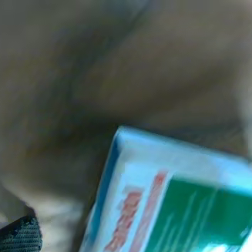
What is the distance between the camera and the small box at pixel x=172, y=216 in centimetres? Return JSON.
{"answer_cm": 7.1}

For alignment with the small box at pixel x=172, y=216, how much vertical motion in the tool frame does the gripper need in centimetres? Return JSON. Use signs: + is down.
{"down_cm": -2.1}

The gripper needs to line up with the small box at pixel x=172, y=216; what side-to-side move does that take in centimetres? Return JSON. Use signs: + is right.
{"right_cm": 0.7}

